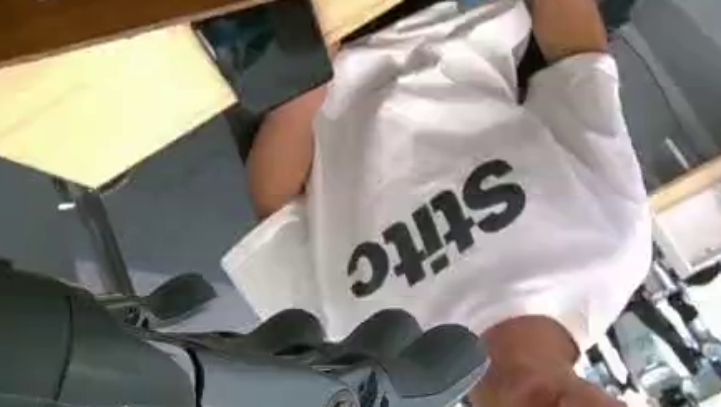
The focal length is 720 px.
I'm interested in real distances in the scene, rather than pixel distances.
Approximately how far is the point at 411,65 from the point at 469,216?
190mm

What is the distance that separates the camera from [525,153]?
808 millimetres

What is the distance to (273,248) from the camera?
2.960 feet

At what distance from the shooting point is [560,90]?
82.7 cm

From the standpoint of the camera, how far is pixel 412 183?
0.817 m

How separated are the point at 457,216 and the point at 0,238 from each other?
37.78 inches

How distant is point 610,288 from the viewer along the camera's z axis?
0.788 m

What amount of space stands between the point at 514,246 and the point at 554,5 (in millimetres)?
288

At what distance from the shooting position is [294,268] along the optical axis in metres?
0.892

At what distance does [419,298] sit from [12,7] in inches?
25.13

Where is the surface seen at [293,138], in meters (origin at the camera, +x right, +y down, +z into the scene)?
(-0.081, -0.077, 0.844)

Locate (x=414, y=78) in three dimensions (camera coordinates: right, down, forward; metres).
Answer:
(0.061, -0.144, 0.827)

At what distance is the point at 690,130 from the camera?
2.665 m

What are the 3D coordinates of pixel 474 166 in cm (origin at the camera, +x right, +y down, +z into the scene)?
(12.4, -4.2, 80.9)

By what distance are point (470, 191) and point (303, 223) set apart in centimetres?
21.4

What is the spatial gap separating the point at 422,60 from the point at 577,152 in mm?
200

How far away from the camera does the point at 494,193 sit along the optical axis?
0.798 meters

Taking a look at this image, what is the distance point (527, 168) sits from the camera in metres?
0.802
